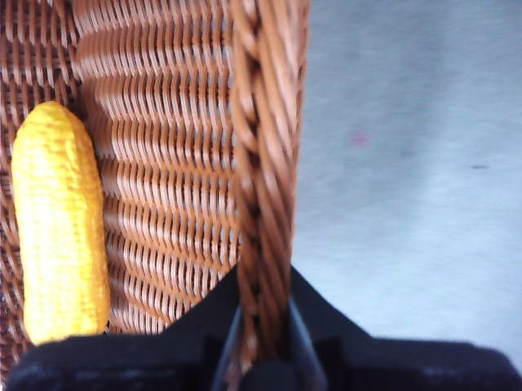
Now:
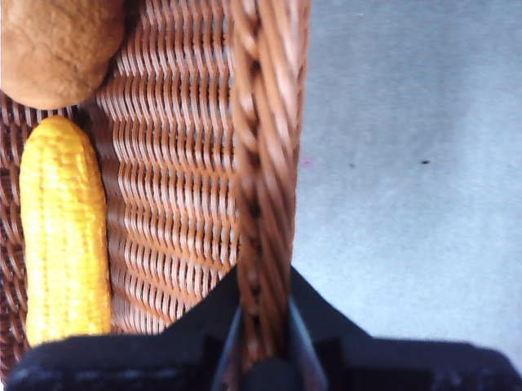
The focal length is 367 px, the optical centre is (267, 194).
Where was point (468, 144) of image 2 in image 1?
out of view
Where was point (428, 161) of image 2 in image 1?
[487, 166]
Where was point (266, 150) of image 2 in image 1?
moved
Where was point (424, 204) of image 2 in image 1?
[471, 207]
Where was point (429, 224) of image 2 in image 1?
[469, 227]
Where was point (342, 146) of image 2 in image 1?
[407, 131]
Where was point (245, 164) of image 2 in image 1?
moved
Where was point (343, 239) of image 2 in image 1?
[379, 227]
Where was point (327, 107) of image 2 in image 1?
[403, 85]
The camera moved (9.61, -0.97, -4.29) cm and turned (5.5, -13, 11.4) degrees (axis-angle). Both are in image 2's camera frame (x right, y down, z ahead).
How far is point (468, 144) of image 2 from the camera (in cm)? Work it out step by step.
In image 1: out of view, so can't triangulate
Depth ~ 26.7 cm
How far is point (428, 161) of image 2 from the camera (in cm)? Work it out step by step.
In image 1: (487, 166)
Lens distortion: small
With the camera's turn undone = (487, 166) rotated by (-5.5, 13, -11.4) degrees = (608, 140)
Shift in x = 608 - 428 = 180 px
Pixels from centre = 608 - 267 = 341 px
Depth = (focal length * move right - pixels from centre * move ahead) / shift = (367 * 9.61 - 341 * (-4.29)) / 180 = (3526.87 - (-1462.89)) / 180 = 4989.76 / 180 = 27.7 cm
